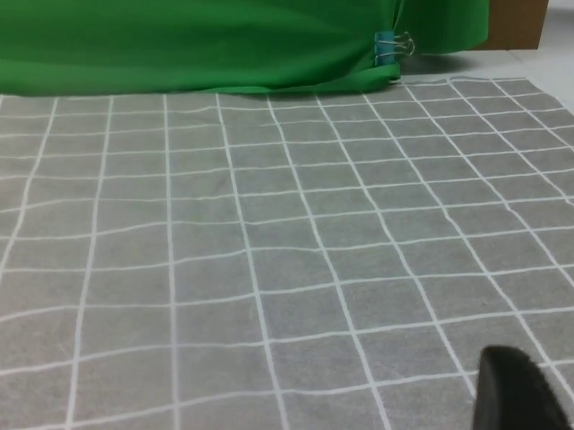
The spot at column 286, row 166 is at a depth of 48 cm.
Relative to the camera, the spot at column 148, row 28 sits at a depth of 58 cm.
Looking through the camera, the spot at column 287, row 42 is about 59 cm away.
